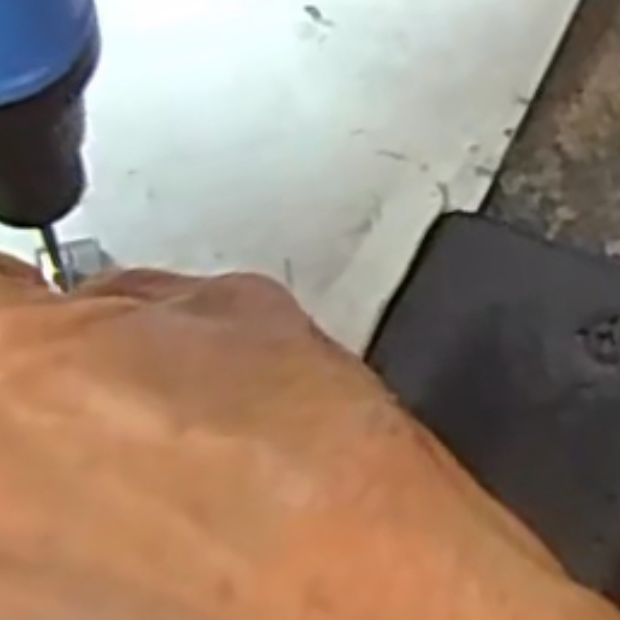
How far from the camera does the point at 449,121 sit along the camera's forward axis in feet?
0.954

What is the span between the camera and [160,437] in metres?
0.193

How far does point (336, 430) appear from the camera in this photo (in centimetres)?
19.5

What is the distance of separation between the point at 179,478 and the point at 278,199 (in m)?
0.108

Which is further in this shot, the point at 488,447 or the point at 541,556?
the point at 488,447

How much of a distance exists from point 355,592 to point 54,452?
4.6 centimetres

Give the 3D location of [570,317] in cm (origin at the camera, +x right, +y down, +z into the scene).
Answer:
(4.9, 0.1, 26.0)

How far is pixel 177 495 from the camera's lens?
7.56 inches

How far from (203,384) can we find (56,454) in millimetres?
23

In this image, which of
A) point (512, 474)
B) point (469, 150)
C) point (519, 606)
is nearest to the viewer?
point (519, 606)

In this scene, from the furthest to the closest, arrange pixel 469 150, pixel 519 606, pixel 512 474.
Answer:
pixel 469 150 → pixel 512 474 → pixel 519 606

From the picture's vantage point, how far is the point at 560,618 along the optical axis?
0.189 m

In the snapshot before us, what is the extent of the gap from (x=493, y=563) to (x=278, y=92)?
0.138m

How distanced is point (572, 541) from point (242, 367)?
0.241 feet

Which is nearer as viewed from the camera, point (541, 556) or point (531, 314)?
point (541, 556)

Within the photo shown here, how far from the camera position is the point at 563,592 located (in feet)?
0.626

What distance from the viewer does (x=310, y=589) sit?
189mm

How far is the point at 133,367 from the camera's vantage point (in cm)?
19.8

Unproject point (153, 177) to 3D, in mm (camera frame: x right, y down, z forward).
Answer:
(-33, -27, 293)

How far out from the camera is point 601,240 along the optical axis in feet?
0.919

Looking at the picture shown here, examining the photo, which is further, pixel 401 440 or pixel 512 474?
pixel 512 474

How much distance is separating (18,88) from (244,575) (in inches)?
3.03

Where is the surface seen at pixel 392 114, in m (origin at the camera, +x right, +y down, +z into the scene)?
(0.017, -0.041, 0.293)
